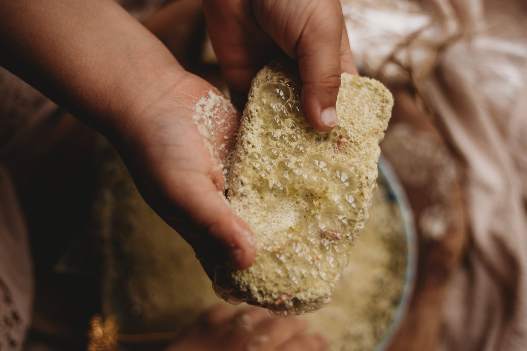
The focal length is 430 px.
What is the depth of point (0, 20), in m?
0.165
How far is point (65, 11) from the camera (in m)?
0.167
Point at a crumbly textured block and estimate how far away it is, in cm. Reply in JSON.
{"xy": [303, 188], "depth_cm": 15.6}
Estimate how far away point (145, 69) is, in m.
0.168
